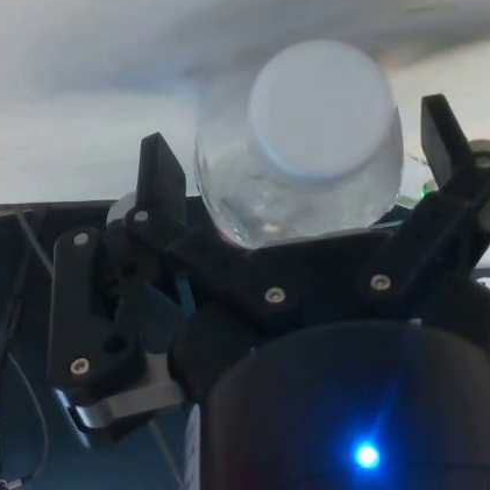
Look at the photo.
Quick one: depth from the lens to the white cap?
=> 17.0 centimeters.
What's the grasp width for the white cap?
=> 3.3 centimeters.
